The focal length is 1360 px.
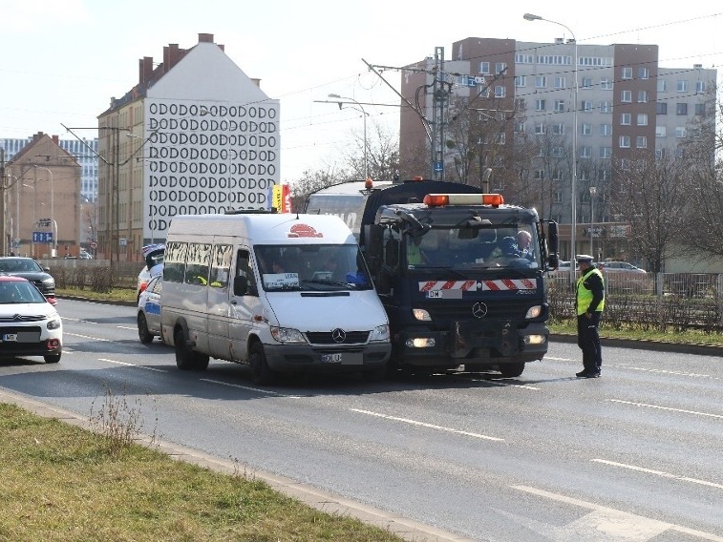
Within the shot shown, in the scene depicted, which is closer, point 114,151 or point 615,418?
point 615,418

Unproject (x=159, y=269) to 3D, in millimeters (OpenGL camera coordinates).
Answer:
(-4566, 32, -30845)

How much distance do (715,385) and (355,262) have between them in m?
5.42

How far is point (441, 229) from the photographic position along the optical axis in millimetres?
19285

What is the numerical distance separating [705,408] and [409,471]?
6.24 m

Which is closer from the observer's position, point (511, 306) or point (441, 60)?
point (511, 306)

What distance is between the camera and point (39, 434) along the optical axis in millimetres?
12155

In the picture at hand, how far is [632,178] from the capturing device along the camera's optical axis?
76486 millimetres

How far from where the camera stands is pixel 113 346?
27110mm

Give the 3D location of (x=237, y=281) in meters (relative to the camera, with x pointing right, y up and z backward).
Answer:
(-1.74, -0.15, -19.10)

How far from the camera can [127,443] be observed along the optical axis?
11.0 metres

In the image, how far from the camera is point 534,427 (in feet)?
45.9

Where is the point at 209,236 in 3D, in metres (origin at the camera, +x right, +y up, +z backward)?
(-2.33, 0.54, -20.93)

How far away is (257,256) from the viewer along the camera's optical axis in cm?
1907

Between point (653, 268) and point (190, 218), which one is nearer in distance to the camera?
point (190, 218)

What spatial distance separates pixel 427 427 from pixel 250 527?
6.22m

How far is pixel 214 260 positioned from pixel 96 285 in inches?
1582

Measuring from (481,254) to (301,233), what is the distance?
2.58 metres

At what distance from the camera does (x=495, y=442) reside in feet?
42.2

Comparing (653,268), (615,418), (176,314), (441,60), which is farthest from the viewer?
(653,268)

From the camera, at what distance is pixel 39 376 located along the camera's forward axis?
20.3 m

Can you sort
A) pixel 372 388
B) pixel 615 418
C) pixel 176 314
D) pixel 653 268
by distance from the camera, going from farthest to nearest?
pixel 653 268 > pixel 176 314 > pixel 372 388 > pixel 615 418

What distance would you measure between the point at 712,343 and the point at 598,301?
23.9ft
